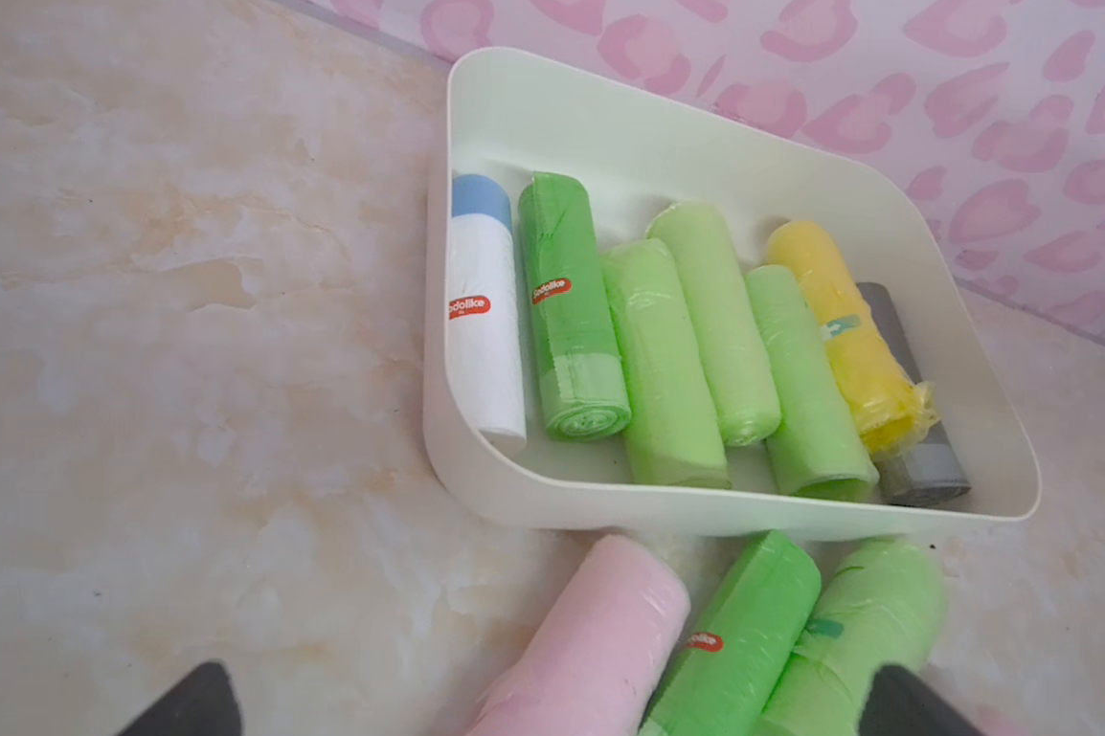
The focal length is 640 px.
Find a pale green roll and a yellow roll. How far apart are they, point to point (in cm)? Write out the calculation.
Pale green roll: pixel (693, 230), depth ≈ 40.7 cm
Yellow roll: pixel (890, 405), depth ≈ 38.3 cm
Gap across the image ≈ 15.2 cm
Depth gap = 40.7 − 38.3 = 2.4 cm
Total distance = √(gap across the image² + depth gap²) = √(15.2² + 2.4²) = 15.4 cm
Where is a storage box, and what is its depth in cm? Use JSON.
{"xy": [533, 114], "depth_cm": 41.2}
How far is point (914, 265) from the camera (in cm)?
45.9
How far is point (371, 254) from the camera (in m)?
0.36
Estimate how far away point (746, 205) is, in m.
0.49
